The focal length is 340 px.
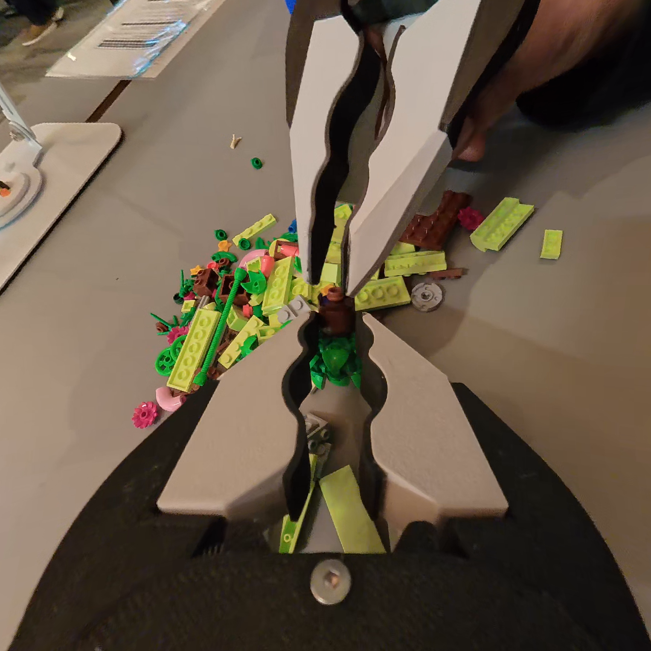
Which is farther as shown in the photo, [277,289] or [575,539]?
[277,289]

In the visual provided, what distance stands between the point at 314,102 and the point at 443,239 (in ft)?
0.30

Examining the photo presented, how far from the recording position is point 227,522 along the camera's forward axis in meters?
0.06

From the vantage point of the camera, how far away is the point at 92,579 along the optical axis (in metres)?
0.05

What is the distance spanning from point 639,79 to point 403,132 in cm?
18.2

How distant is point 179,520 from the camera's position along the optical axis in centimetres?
6.1

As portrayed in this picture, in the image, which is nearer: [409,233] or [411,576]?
[411,576]

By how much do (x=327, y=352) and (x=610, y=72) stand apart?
8.70 inches

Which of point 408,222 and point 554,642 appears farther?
point 408,222

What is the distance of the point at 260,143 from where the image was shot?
0.954ft

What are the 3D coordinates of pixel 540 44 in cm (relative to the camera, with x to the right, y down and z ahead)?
(9.3, -12.1, 15.4)

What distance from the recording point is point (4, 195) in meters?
0.34

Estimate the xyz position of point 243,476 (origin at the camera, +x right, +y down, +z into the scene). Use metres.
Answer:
(-0.016, 0.030, 0.068)

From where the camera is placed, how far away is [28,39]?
3148 mm

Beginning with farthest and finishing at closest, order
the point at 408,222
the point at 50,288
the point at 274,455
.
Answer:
the point at 50,288 > the point at 408,222 > the point at 274,455

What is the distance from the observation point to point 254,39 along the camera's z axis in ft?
1.24

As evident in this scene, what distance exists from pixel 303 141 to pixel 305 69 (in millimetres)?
29

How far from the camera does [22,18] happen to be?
11.431 ft

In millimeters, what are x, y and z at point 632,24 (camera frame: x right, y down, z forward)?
(154, -150, 177)

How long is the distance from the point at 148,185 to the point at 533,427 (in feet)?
1.08

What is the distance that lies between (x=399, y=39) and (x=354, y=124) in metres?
0.03

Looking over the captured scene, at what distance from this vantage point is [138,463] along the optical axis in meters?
0.07

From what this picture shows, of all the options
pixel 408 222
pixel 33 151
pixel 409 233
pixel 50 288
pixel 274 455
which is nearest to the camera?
pixel 274 455
